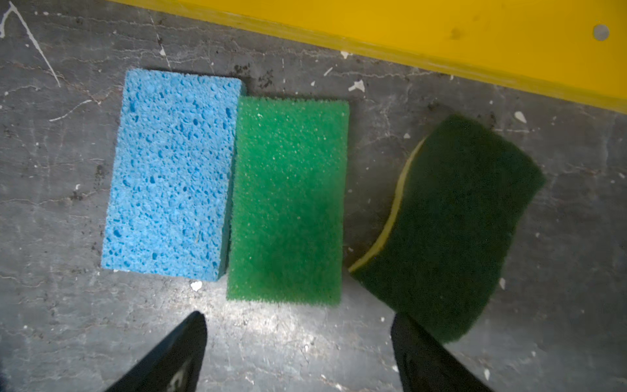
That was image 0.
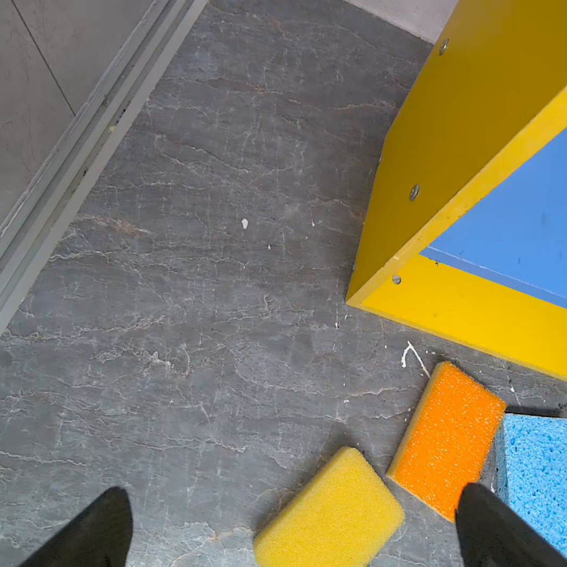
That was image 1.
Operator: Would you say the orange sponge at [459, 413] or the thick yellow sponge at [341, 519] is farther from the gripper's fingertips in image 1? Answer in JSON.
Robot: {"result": "orange sponge"}
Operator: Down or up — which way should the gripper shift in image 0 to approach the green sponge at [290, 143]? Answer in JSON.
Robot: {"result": "up"}
